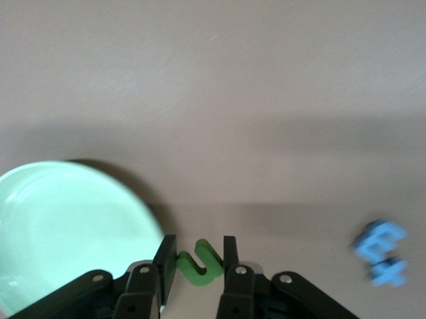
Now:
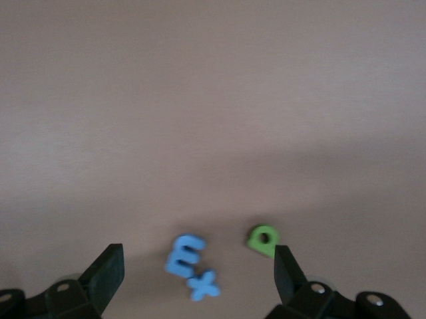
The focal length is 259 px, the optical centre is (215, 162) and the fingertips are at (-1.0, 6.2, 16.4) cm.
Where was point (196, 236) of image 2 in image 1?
[399, 224]
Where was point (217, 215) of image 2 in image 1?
out of view
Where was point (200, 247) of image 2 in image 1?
[401, 236]
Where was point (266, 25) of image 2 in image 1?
out of view
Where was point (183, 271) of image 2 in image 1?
[376, 256]
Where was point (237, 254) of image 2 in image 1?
out of view
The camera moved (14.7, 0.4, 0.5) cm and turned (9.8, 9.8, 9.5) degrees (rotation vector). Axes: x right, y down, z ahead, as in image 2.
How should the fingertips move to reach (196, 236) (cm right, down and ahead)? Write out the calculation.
Match in image 1: (399, 224)
Lens distortion: small
With the camera's turn undone = (399, 224) rotated by (-9.8, -9.8, -9.5) degrees = (356, 237)
Disparity in x = 356 - 196 = 160 px
Pixels from centre = 356 - 215 = 141 px
Depth = (focal length * move right - pixels from centre * move ahead) / disparity = (259 * 14.7 - 141 * 0.5) / 160 = (3807.3 - 70.5) / 160 = 3736.8 / 160 = 23.4 cm
Right of the camera = (x - centre x) * depth / focal length = (196 - 215) * 23.4 / 259 = -1.7 cm
Down from the camera = (y - centre y) * depth / focal length = (236 - 162) * 23.4 / 259 = 6.7 cm
From the fingertips = (right, down, depth) - fingertips = (-1.7, 6.7, 23.4) - (-1.0, 6.2, 16.4) = (-0.7, 0.5, 7.0) cm
Between the fingers? no
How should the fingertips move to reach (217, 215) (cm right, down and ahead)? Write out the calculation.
Match in image 1: out of view, so can't triangulate
Estimated depth ~ 23.6 cm
Right of the camera = (x - centre x) * depth / focal length = (217 - 215) * 23.6 / 259 = 0.2 cm
Down from the camera = (y - centre y) * depth / focal length = (215 - 162) * 23.6 / 259 = 4.8 cm
From the fingertips = (right, down, depth) - fingertips = (0.2, 4.8, 23.6) - (-1.0, 6.2, 16.4) = (1.2, -1.4, 7.2) cm
Between the fingers? no
